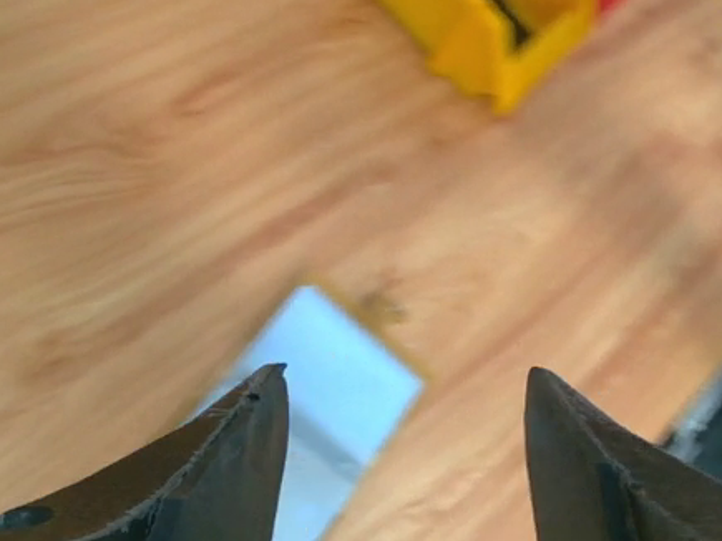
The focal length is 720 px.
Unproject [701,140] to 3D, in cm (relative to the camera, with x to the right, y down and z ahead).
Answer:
(28.8, -11.0, 58.9)

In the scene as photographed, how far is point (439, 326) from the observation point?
1.495 ft

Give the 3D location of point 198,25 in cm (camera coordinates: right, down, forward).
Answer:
(-10.1, -15.4, 46.4)

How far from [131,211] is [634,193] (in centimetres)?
36.6

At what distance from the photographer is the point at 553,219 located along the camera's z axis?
1.678 feet

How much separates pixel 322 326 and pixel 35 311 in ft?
0.495

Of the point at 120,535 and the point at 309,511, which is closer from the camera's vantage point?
the point at 120,535

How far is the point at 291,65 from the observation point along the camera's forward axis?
478 mm

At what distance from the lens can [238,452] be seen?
0.105 metres

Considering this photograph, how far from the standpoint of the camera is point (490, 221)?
49.3cm

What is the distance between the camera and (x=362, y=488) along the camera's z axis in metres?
0.408

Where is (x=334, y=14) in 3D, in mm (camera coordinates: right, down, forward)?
(-17, -176, 502)

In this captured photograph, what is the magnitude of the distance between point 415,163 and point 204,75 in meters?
0.145

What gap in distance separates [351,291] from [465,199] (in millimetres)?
110

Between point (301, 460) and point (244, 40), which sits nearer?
point (301, 460)

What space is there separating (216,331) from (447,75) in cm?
24.5

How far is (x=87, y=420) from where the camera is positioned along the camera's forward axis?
374 millimetres

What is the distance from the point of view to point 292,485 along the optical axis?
1.266 ft

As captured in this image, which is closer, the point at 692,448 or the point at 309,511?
the point at 309,511

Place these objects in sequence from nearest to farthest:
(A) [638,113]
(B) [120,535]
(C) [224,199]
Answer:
(B) [120,535] → (C) [224,199] → (A) [638,113]

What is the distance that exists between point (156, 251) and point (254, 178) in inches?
2.96

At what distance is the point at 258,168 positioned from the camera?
448 millimetres

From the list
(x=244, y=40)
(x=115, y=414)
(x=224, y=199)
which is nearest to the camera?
(x=115, y=414)
